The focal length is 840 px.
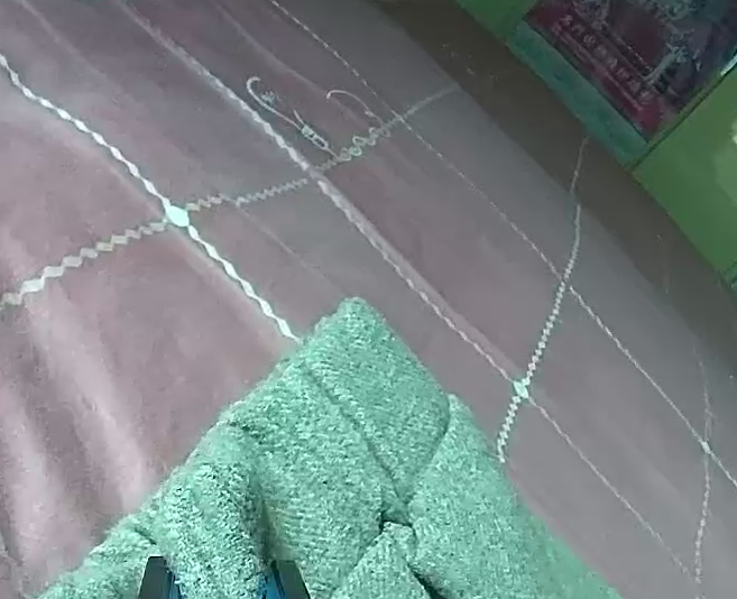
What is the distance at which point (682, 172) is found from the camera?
180.3 cm

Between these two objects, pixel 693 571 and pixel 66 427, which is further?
pixel 693 571

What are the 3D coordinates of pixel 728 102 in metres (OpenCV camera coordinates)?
(0.809, -0.443, 1.726)

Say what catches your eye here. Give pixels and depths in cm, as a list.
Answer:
- grey pants (335, 458): 18.3 cm

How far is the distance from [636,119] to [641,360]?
136.6 centimetres

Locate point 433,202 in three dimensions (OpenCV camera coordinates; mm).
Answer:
(38, -56, 490)

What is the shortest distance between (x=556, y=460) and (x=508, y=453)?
3.8 centimetres

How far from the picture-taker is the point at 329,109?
484 millimetres

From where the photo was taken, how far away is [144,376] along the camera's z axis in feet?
0.73

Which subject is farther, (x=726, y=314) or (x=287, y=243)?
(x=726, y=314)

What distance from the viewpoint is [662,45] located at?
1.72 m

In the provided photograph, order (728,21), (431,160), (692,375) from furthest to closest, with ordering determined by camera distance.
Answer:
(728,21) → (692,375) → (431,160)

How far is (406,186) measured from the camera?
0.48 meters

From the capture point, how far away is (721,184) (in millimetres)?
1790

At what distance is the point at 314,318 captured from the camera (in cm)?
30.8

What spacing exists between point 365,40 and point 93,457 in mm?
494

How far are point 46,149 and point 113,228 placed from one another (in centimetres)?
3.9

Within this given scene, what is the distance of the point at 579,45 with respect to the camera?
176.8 centimetres
